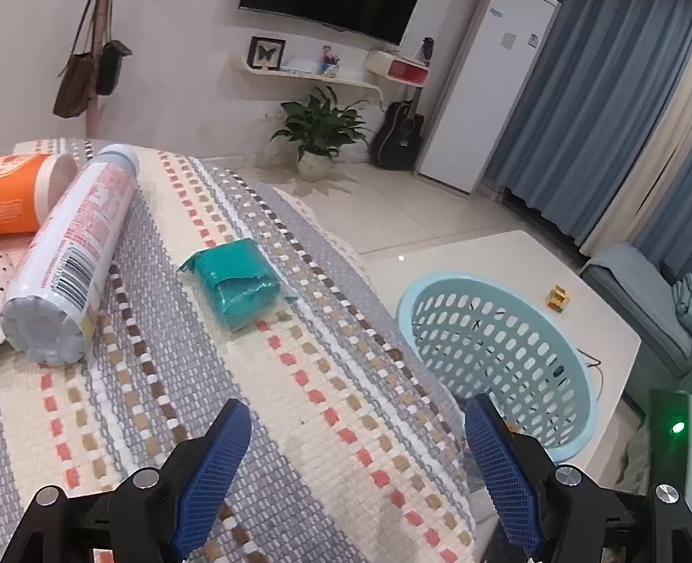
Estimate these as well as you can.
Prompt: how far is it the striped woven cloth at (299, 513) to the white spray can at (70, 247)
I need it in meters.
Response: Roughly 0.156 m in a straight line.

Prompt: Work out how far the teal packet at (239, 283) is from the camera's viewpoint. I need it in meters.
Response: Around 0.185 m.

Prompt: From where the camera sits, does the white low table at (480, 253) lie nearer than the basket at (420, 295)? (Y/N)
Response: N.

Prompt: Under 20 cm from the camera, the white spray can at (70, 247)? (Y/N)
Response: Y.

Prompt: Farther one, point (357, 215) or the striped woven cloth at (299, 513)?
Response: Point (357, 215) is farther.

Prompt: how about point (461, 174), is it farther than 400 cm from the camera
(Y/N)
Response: N.

